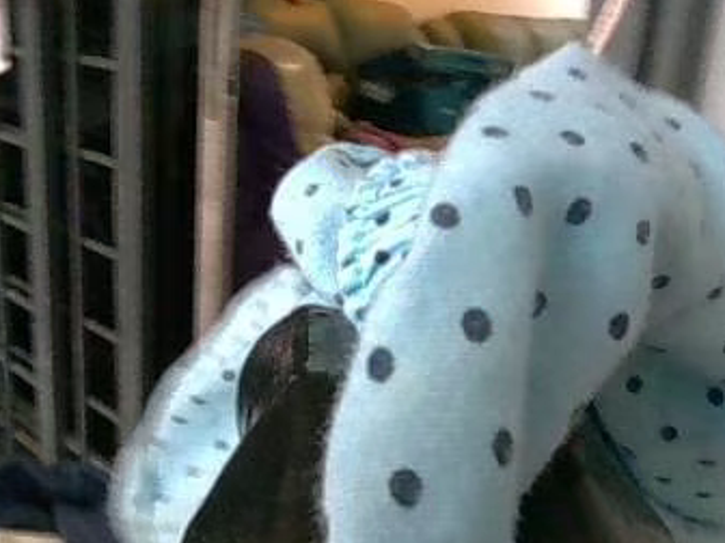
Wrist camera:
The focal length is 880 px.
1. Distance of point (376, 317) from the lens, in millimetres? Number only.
60
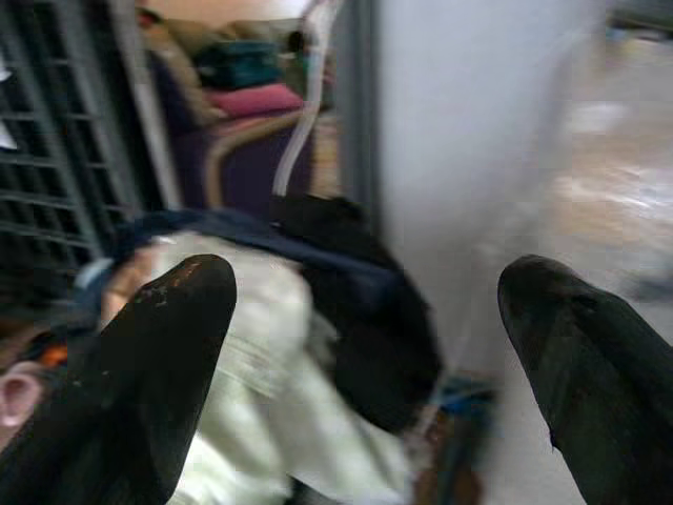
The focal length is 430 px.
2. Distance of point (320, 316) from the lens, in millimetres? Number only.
310
